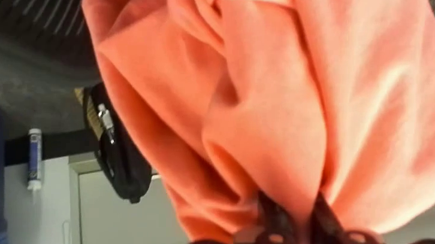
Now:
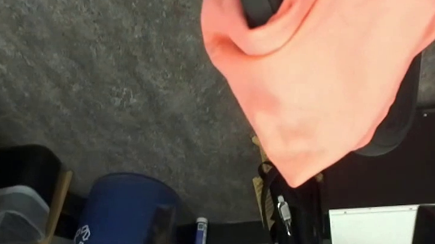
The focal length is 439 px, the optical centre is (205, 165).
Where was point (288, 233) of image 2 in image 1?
[112, 141]
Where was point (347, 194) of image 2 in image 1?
hidden
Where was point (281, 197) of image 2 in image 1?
[102, 106]
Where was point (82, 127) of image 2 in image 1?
out of view
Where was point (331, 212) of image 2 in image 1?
hidden
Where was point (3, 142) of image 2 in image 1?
out of view
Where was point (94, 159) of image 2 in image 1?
out of view
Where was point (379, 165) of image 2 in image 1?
hidden
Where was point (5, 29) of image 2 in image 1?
out of view
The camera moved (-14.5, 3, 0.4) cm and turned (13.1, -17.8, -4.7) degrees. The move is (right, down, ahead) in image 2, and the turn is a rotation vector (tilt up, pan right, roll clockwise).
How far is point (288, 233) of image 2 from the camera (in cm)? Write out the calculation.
In image 1: (112, 141)
Lens distortion: small
With the camera's turn undone = (112, 141) rotated by (-13.1, 17.8, 4.7) degrees = (248, 241)
Disparity in x = 248 - 288 = -40 px
Pixels from centre = 248 - 205 = 43 px
Depth = (focal length * move right - pixels from centre * move ahead) / disparity = (439 * (-14.5) - 43 * 0.4) / (-40) = (-6365.5 - 17.2) / (-40) = -6382.7 / (-40) = 159.6 cm
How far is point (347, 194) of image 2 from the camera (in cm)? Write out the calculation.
In image 1: hidden, so can't triangulate
Depth by eye ≈ 146.7 cm
